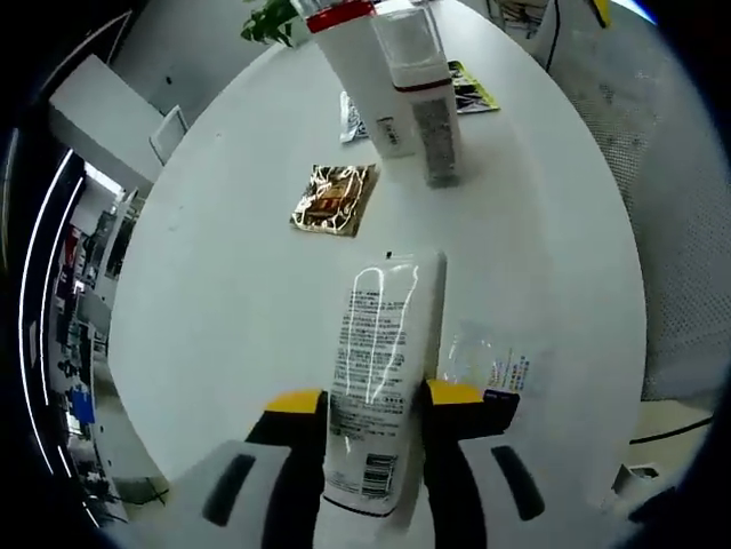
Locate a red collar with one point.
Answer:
(342, 15)

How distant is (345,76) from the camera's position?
111 mm

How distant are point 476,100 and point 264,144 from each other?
271 millimetres

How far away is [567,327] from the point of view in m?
0.101

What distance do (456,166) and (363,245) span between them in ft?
0.268

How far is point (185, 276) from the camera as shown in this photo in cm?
24.8

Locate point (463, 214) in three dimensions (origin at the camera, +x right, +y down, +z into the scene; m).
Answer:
(0.060, -0.039, 0.146)

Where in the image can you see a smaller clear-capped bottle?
(428, 116)

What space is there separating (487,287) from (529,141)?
0.133m

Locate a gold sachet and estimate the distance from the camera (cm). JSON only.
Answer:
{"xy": [334, 199], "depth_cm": 18.7}

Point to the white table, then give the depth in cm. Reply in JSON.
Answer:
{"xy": [229, 297], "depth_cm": 19.9}

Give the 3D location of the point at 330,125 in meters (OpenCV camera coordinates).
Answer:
(-0.045, -0.166, 0.232)

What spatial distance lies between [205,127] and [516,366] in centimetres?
90.7

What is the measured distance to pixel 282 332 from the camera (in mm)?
165

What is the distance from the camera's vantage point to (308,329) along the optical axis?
158mm

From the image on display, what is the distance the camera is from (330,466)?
9.6 centimetres

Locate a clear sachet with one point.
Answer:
[493, 368]

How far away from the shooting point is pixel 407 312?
0.121 meters

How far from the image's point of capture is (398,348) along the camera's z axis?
4.46 inches

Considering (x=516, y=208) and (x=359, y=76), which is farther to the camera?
(x=516, y=208)

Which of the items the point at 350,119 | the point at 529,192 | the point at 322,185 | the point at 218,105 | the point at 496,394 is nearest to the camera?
the point at 496,394

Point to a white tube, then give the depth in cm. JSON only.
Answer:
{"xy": [375, 366], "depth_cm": 11.2}

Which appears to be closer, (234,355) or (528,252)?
(528,252)
